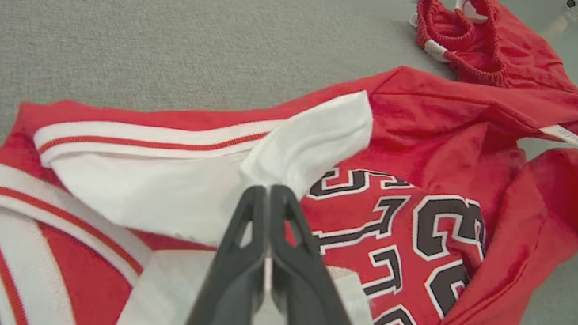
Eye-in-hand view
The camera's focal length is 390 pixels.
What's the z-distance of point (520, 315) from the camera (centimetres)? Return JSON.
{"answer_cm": 24.4}
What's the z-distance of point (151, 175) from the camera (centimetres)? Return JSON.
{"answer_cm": 15.4}
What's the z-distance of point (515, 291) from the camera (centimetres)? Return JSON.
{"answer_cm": 23.5}
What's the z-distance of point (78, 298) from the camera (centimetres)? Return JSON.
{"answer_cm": 13.5}
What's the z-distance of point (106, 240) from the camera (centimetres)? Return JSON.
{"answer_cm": 14.8}
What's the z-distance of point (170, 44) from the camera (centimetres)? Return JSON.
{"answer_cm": 23.7}
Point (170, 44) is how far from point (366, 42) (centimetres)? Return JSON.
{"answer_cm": 19.1}
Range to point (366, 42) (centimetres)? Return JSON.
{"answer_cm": 35.9}
